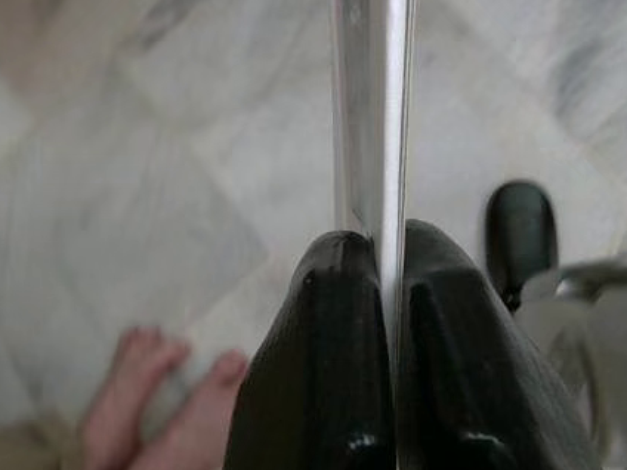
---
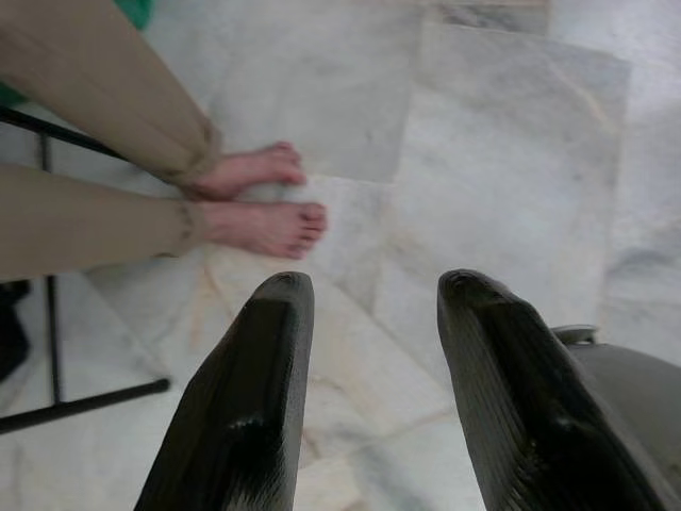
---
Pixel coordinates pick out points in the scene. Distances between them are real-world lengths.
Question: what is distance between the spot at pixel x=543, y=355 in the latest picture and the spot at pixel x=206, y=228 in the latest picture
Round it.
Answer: 26 inches.

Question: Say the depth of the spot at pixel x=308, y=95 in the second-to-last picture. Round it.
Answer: 26 inches.

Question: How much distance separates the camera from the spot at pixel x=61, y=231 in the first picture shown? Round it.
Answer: 30 inches.

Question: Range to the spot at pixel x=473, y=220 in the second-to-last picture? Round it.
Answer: 25 inches.

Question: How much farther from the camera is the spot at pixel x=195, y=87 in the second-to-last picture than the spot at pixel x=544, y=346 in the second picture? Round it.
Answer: 25 inches.

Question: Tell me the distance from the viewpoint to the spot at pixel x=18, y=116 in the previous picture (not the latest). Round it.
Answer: 32 inches.

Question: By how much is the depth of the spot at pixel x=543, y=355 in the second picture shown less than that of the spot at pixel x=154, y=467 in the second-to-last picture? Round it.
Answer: 24 inches.

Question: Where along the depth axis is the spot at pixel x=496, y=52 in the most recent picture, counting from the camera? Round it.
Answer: 27 inches.

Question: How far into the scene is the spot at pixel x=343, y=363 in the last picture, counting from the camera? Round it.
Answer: 27 inches.

